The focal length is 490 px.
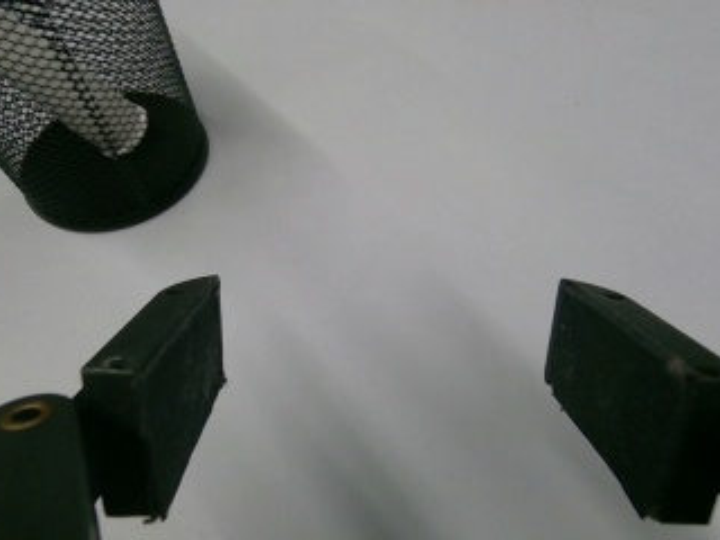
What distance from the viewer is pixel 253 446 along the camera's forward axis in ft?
0.506

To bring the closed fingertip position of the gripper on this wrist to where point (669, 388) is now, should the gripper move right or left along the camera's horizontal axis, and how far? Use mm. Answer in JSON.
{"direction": "right", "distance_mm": 40}

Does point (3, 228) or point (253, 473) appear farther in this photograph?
point (3, 228)

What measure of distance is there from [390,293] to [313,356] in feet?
0.122

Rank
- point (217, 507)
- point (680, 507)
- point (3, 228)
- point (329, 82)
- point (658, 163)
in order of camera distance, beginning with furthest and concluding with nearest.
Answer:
point (329, 82), point (658, 163), point (3, 228), point (217, 507), point (680, 507)

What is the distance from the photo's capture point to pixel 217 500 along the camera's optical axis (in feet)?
0.478

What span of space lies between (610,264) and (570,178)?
0.045 meters

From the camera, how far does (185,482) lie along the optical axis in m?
0.148

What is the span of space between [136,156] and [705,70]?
0.915 ft

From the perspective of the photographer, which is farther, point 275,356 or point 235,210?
point 235,210

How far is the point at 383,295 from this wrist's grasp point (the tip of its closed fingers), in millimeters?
71

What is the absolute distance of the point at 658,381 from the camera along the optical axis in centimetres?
7.3

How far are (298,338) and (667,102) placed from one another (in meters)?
0.213

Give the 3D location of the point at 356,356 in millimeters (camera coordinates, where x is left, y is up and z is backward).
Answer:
(1, -30, -171)

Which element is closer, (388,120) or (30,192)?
(30,192)

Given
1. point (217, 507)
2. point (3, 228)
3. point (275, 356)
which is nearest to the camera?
point (217, 507)

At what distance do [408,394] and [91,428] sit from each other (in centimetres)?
11.3

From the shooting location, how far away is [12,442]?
0.187 feet

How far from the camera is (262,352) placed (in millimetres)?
171

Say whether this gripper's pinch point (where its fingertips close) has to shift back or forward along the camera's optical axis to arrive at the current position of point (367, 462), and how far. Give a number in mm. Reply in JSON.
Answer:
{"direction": "forward", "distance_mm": 40}

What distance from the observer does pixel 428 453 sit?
154mm

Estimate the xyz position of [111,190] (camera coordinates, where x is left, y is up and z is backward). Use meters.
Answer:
(0.097, 0.031, -0.186)

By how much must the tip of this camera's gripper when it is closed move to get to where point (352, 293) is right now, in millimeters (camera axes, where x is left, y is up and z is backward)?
(7, -2, -71)

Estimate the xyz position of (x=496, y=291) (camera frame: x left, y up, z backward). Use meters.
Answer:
(-0.051, -0.008, -0.186)

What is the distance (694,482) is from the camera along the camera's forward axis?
0.237 ft

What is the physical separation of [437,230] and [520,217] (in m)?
0.035

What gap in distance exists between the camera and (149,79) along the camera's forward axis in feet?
0.565
